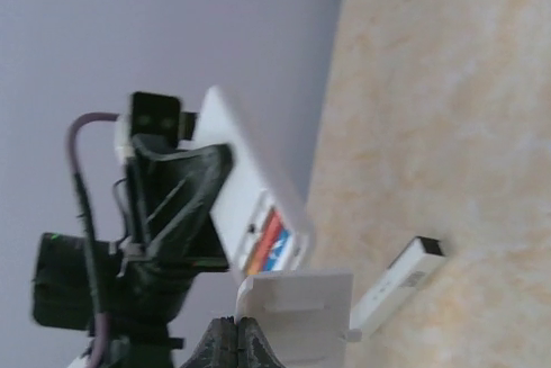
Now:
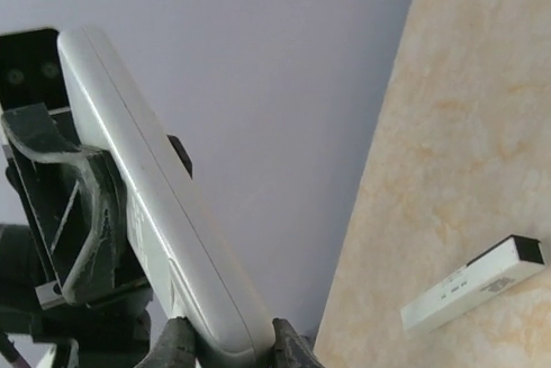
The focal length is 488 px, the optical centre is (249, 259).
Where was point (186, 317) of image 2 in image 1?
moved
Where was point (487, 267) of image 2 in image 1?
[403, 265]
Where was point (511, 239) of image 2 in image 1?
[417, 239]
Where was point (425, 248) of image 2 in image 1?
[358, 270]
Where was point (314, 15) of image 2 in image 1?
[250, 98]
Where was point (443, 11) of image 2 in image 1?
[351, 88]
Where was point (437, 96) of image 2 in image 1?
[354, 150]
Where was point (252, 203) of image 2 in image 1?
hidden
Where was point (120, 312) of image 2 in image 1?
moved
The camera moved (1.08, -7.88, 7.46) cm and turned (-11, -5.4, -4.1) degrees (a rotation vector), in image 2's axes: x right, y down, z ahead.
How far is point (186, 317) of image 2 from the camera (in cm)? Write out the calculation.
In image 1: it moved, so can't triangulate
Estimated depth ≈ 13.5 cm
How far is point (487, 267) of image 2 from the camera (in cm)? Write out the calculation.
In image 1: (403, 265)
Lens distortion: small
Without the rotation = (403, 265) rotated by (11, 5.4, 4.1) degrees = (461, 182)
Shift in y = 182 − 267 = -85 px
Pixels from centre = 182 − 259 = -77 px
Depth = (focal length × move down − pixels from centre × move ahead) ÷ shift = (488 × (-7.88) − (-77) × 7.46) ÷ (-85) = (-3845.44 − (-574.42)) ÷ (-85) = -3271.02 ÷ (-85) = 38.5 cm
